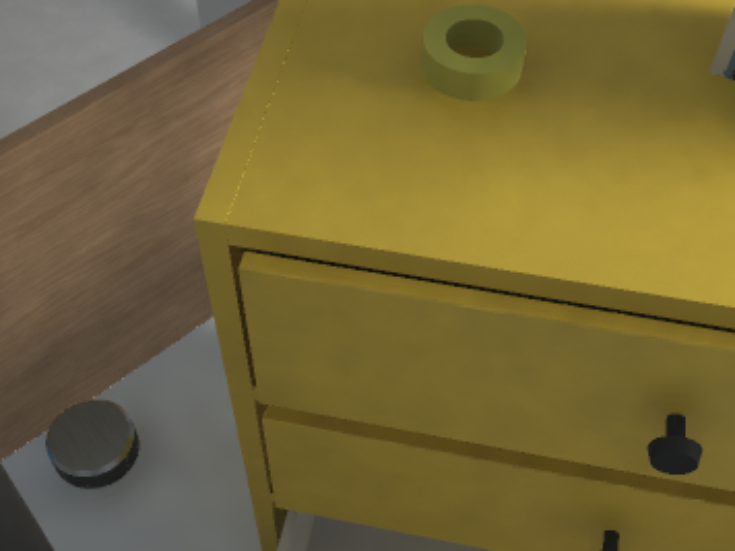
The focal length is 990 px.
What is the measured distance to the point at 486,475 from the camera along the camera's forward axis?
0.631 meters

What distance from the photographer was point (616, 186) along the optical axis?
518 millimetres

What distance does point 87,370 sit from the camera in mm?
1373

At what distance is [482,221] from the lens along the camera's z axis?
503mm

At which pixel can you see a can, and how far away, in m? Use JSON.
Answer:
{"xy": [91, 444], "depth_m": 0.928}

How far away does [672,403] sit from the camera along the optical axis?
0.524 m

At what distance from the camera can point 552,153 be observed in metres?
0.532

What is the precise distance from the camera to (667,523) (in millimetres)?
631
